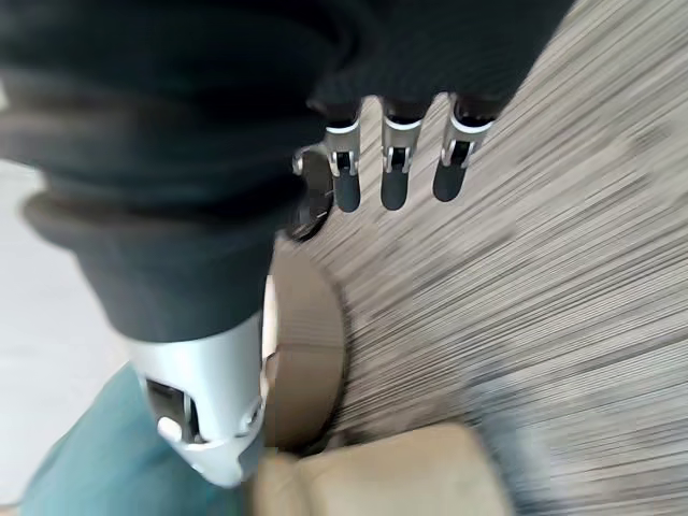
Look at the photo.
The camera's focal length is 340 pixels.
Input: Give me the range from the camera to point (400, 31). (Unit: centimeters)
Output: 6.3 centimeters
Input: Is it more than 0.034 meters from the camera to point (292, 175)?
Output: Yes
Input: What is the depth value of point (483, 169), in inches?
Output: 29.6 inches
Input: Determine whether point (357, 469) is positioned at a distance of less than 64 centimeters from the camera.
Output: Yes
